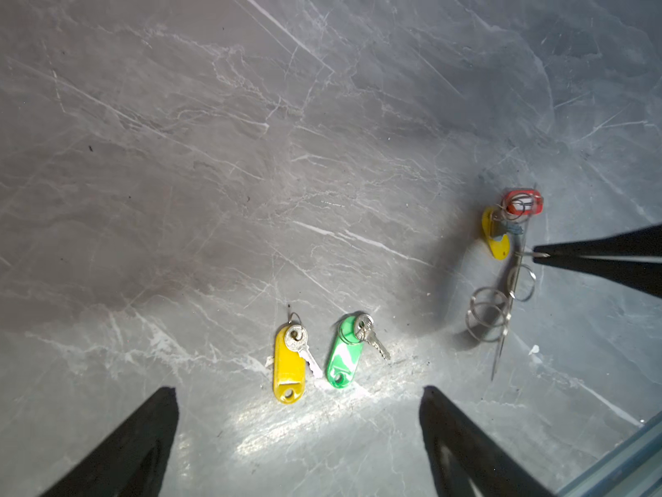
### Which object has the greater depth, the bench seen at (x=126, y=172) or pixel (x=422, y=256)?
Pixel (x=422, y=256)

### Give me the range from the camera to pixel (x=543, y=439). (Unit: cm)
Around 28.3 centimeters

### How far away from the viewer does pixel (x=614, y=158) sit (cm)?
Around 34.5 centimeters

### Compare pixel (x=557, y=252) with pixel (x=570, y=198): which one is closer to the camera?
Pixel (x=557, y=252)

